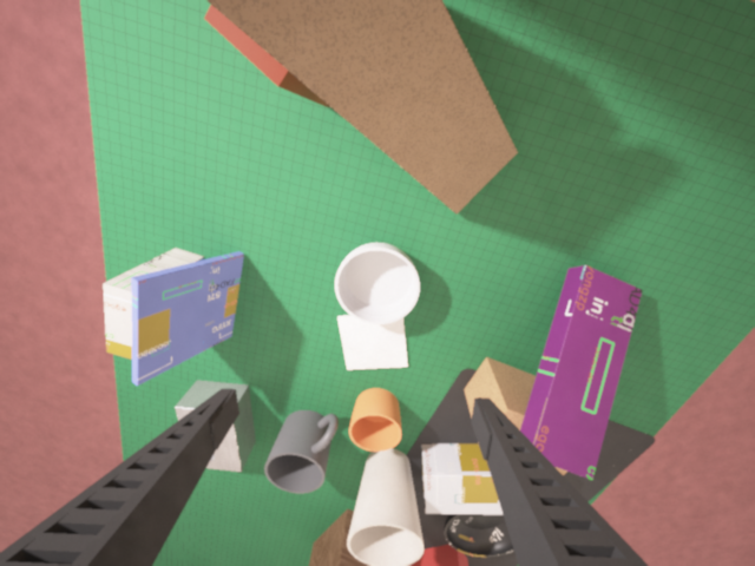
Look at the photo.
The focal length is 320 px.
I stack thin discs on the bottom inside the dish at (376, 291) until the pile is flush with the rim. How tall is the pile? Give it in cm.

about 2.8 cm

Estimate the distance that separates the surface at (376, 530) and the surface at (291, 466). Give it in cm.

about 13.4 cm

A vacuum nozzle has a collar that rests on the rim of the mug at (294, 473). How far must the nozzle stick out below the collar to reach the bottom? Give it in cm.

about 6.3 cm

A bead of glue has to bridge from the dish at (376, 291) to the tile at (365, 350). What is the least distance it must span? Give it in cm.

about 0.7 cm

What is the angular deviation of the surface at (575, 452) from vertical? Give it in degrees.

about 59°

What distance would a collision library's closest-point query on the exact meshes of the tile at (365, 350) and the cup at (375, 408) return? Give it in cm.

about 3.4 cm

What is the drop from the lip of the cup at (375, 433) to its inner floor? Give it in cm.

about 3.9 cm

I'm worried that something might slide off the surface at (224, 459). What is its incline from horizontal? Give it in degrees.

about 0°

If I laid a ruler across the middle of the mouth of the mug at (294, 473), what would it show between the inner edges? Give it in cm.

about 6.5 cm

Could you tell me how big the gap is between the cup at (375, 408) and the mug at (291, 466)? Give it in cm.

about 1.5 cm

